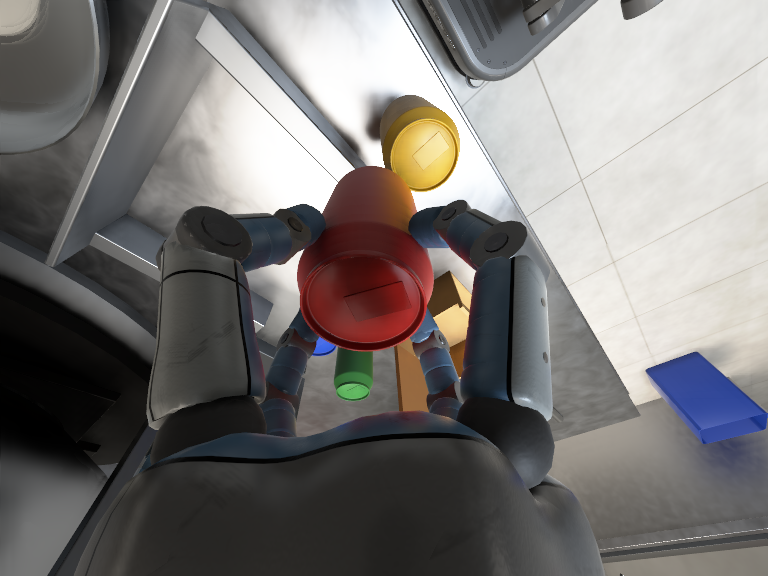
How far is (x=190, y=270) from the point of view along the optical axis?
0.052m

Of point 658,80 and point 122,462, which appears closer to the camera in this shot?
point 122,462

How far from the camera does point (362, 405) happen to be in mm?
668

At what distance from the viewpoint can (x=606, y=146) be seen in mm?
1117

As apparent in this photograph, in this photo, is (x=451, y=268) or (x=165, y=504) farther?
(x=451, y=268)

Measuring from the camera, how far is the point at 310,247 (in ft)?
0.345

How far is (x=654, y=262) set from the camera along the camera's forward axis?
151.2cm

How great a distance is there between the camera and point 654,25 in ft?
2.906

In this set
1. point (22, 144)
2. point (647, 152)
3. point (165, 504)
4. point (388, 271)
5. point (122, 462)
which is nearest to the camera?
point (165, 504)

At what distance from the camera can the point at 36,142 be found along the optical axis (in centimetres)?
22.9

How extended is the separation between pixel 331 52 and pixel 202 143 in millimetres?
165

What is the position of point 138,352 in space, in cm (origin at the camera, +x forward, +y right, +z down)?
(45.1, -41.0, 10.8)

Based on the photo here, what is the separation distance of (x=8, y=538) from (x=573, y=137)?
5.390 feet

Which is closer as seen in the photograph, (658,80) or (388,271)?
(388,271)

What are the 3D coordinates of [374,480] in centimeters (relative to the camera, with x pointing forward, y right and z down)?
(2.8, -0.1, 2.0)

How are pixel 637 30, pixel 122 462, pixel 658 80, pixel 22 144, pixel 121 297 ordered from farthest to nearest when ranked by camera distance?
1. pixel 658 80
2. pixel 637 30
3. pixel 121 297
4. pixel 122 462
5. pixel 22 144

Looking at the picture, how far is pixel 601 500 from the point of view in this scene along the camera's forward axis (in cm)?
242.4

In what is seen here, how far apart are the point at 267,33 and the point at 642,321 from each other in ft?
8.153

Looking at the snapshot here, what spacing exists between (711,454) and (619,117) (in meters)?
2.855

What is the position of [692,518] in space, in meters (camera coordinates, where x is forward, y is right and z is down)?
(2.059, 2.350, 1.756)

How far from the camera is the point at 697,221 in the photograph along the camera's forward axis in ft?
4.448

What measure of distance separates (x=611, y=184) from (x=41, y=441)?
1829mm

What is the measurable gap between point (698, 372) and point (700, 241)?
1.222 meters
